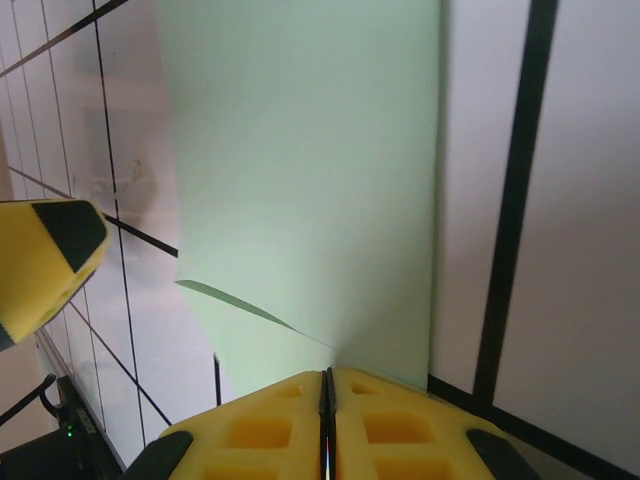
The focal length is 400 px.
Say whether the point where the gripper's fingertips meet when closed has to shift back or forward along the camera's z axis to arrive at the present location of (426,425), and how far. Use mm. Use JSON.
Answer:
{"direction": "back", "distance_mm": 27}

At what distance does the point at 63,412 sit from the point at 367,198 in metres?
0.47

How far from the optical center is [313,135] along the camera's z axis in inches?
3.68

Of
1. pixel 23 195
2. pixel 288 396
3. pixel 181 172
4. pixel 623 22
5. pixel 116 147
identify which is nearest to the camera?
pixel 623 22

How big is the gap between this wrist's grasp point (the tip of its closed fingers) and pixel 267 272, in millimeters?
39

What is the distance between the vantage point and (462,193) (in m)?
0.07

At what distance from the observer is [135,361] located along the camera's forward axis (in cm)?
23.4

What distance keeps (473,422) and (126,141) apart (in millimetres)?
182

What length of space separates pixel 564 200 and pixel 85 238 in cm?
15.1

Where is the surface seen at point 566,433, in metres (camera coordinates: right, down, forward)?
(0.040, 0.031, 0.064)

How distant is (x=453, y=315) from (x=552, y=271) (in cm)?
2.0

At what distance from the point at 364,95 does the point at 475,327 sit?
0.05 metres

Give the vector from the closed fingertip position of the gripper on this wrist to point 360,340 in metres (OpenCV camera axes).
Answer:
(0.008, -0.012, 0.000)

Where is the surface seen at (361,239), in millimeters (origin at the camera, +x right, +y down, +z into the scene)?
(9, -1, 88)

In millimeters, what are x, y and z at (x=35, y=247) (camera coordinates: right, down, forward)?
(-104, 1, 144)

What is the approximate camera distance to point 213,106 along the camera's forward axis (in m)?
0.12

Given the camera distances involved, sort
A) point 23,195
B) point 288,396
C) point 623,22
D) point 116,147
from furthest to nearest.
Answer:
point 23,195, point 116,147, point 288,396, point 623,22

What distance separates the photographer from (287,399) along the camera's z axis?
7.4 centimetres

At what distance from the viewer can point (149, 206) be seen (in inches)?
6.89

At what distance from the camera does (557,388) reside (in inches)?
2.50

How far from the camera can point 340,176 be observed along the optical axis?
8.9 cm

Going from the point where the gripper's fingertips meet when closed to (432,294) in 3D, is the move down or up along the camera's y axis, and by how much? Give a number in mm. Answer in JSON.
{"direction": "up", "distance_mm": 25}

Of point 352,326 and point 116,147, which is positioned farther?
point 116,147

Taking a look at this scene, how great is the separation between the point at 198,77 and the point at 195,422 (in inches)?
4.13

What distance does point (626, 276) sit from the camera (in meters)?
0.05

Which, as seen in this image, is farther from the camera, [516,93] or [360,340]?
[360,340]

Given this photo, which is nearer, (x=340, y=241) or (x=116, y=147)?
(x=340, y=241)
